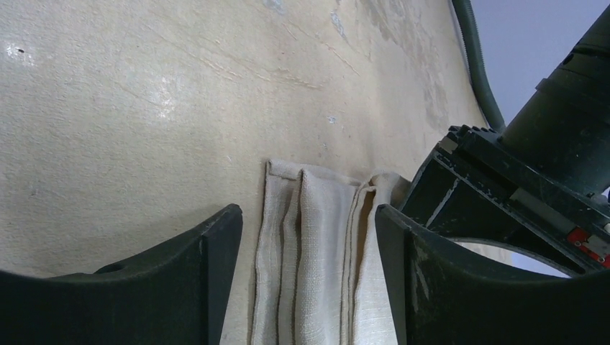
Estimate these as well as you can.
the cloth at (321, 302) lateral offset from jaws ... Right by 0.7 centimeters
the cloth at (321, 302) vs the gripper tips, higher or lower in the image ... Lower
